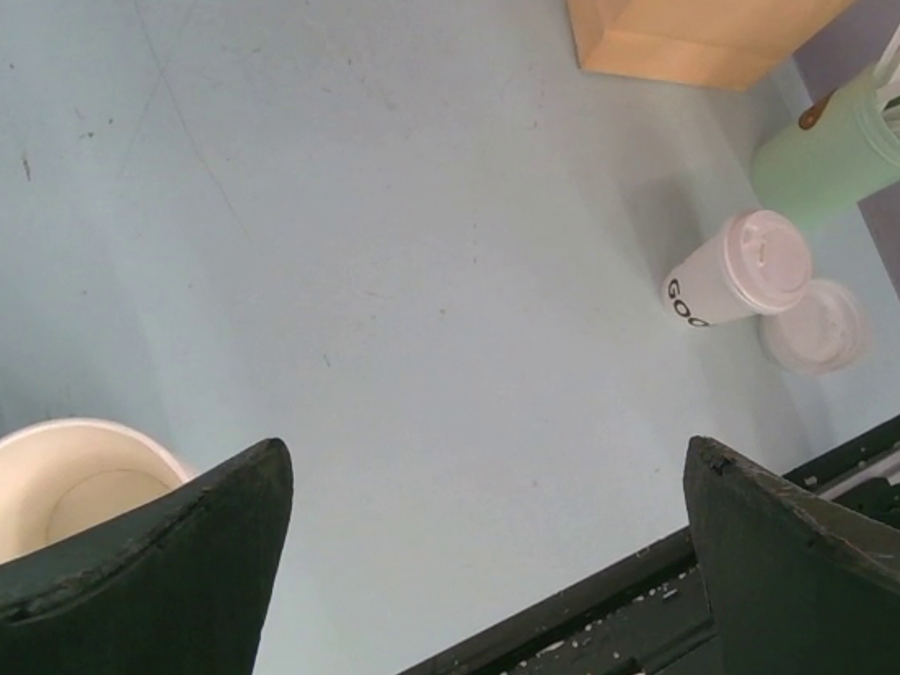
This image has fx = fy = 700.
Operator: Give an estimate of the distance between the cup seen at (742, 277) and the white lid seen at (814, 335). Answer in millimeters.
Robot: 176 mm
